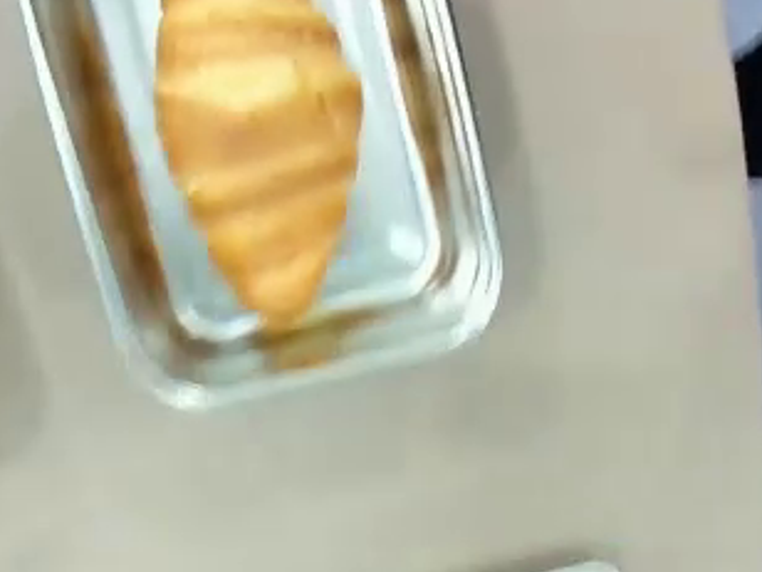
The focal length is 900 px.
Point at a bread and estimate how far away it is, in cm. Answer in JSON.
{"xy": [261, 110], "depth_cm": 27.0}
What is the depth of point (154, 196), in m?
0.326
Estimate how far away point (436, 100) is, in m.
0.291
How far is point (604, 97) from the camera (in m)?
0.319
